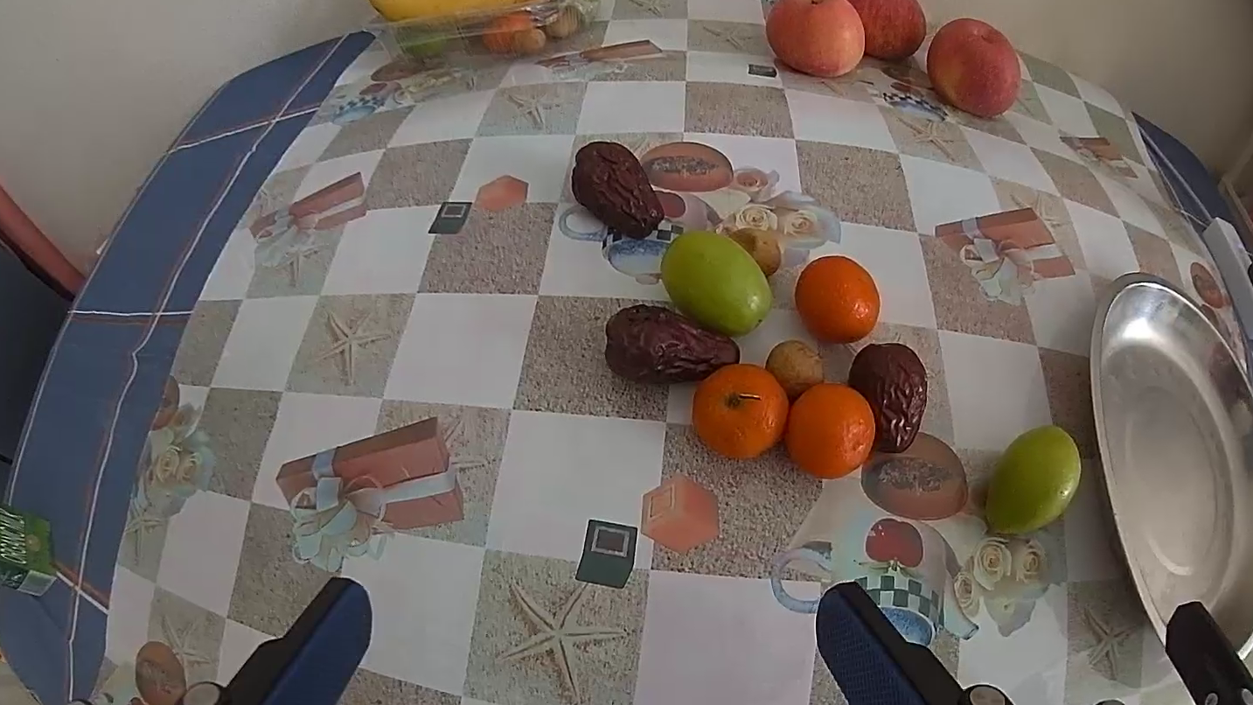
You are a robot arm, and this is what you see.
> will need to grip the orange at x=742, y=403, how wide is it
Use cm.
3.6
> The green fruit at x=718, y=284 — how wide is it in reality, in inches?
1.9
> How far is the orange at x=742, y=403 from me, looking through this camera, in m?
0.189
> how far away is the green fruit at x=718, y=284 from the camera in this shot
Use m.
0.208
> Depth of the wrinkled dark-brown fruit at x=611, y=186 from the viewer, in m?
0.244
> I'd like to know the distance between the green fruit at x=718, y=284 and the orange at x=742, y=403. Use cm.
5.3
